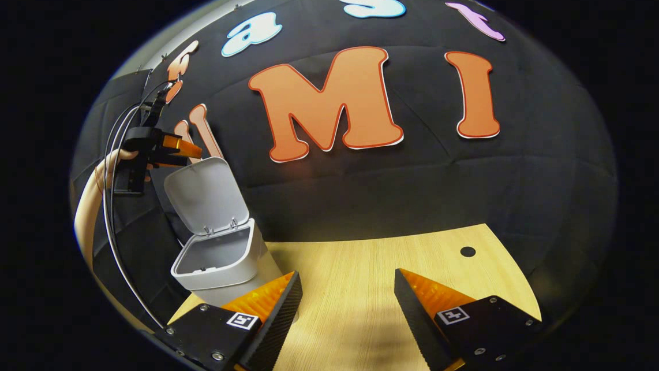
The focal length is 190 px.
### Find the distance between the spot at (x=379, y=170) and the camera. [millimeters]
528

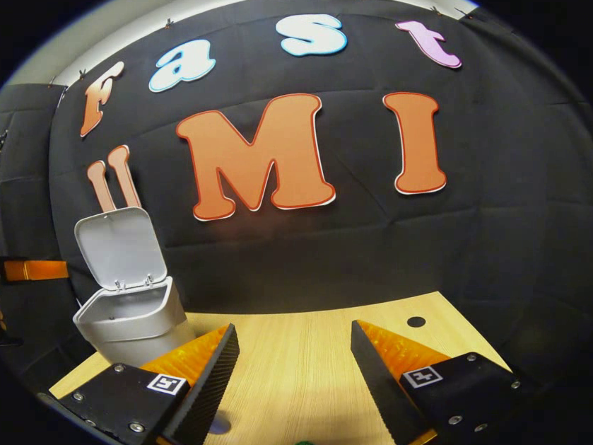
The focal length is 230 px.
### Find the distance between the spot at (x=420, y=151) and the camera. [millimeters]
519

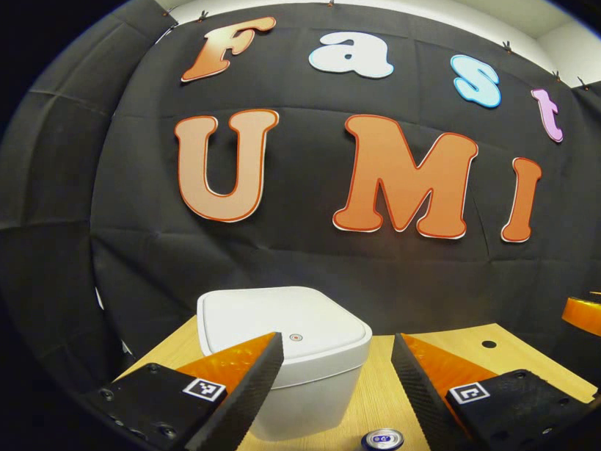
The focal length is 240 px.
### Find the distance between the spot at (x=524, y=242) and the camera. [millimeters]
521

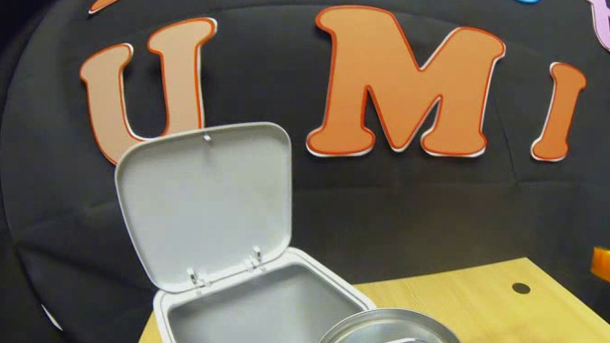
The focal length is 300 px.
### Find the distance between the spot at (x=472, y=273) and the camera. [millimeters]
683

